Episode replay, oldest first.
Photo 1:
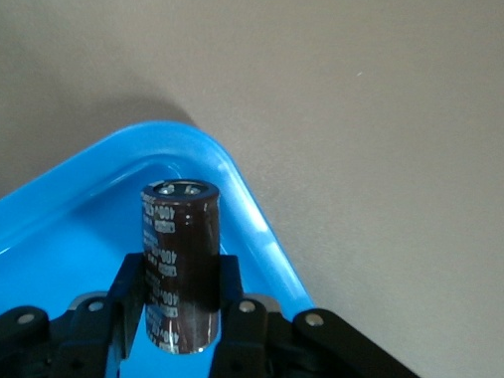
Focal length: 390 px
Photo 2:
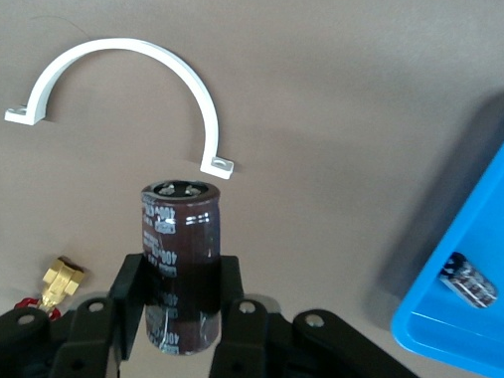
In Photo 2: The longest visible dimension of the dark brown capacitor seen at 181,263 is 2.5 inches.
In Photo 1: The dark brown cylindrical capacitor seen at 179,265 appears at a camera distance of 5.2 inches.
